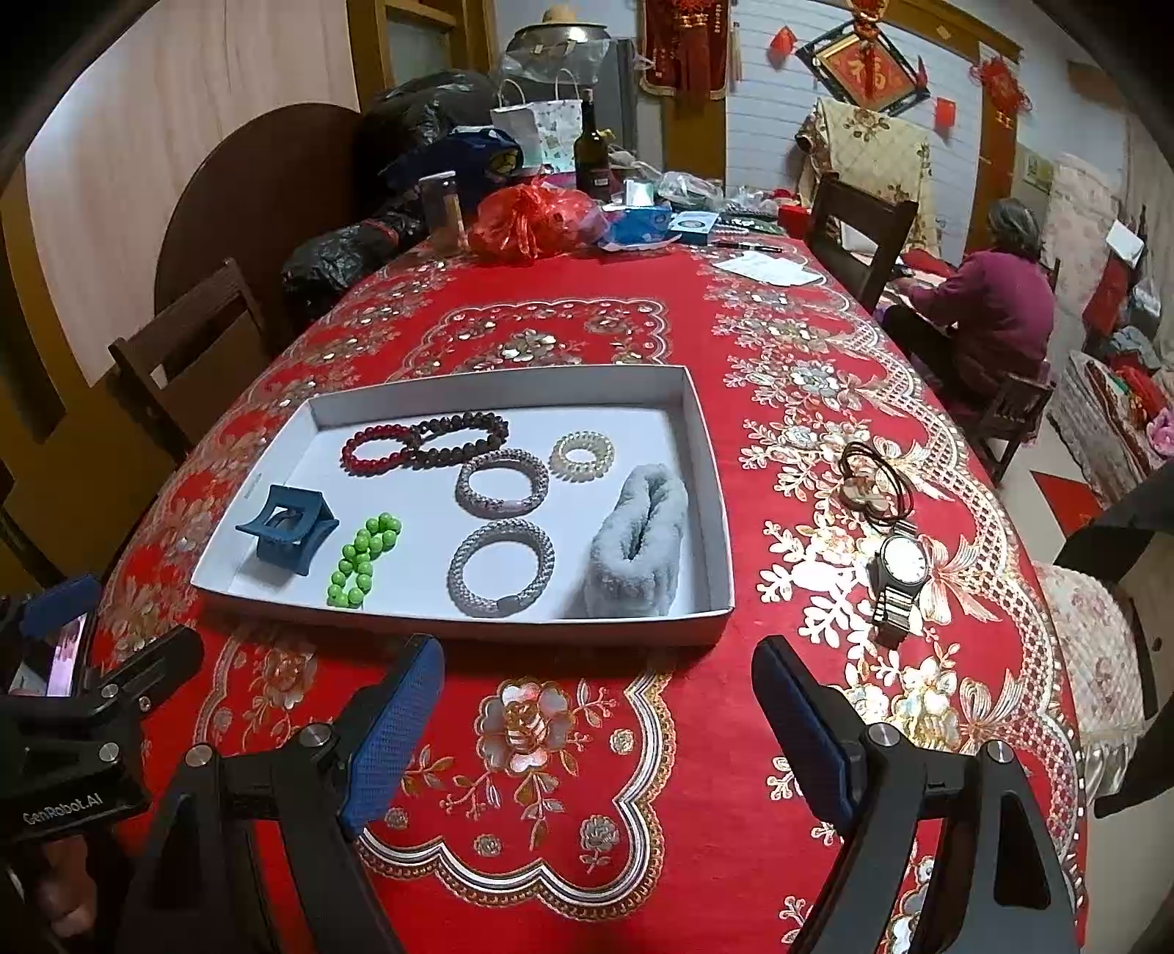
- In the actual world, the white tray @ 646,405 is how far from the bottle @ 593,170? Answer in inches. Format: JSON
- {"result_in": 31.1}
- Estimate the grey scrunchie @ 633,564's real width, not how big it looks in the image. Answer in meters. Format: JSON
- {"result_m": 0.038}
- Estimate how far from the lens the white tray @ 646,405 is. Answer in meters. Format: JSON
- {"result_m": 0.344}
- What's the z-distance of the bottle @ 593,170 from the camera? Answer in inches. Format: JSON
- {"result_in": 30.1}
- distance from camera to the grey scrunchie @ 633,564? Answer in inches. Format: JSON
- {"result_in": 7.5}
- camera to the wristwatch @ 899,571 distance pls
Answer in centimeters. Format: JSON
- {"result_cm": 21.5}
